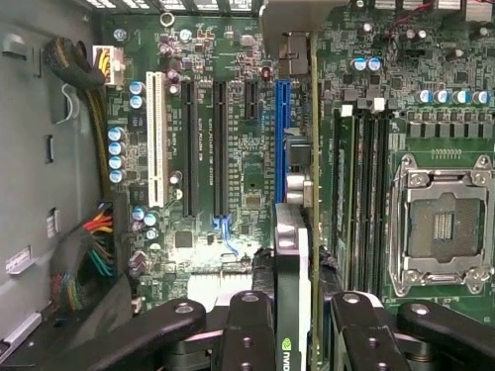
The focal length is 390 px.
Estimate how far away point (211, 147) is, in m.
0.260
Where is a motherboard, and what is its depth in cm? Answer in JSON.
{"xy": [439, 101], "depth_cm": 26.0}
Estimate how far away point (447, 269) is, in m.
0.276
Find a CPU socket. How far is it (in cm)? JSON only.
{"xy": [444, 207], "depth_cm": 27.3}
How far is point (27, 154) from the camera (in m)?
0.179
